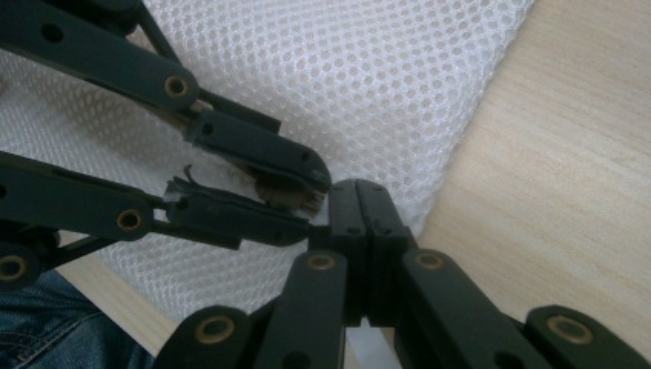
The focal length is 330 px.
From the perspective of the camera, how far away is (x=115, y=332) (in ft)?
0.724

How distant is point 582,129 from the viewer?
10.0cm

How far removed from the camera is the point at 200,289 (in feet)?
0.389

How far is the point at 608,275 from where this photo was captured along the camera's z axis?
97 millimetres

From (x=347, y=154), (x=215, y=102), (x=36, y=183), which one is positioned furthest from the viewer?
(x=347, y=154)

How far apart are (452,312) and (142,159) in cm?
12.8

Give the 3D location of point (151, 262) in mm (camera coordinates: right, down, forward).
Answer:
(-66, 30, 127)

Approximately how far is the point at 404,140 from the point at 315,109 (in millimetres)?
32

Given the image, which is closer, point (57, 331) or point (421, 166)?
point (421, 166)

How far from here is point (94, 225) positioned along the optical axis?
73 mm

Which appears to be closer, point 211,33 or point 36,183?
point 36,183

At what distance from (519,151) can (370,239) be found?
0.067 m

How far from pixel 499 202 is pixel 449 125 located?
0.029 m

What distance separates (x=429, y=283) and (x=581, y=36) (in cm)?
9.8

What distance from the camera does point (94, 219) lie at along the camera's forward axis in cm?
7.3

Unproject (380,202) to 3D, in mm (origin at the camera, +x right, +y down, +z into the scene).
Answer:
(13, 4, 80)

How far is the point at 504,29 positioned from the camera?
10.2cm

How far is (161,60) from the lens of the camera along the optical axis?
0.078 metres

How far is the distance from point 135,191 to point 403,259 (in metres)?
0.062

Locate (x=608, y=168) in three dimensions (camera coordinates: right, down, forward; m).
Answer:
(0.084, -0.005, 0.098)

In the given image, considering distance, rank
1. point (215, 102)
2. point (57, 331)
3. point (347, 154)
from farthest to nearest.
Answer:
point (57, 331)
point (347, 154)
point (215, 102)

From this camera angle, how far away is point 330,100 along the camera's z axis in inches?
4.48
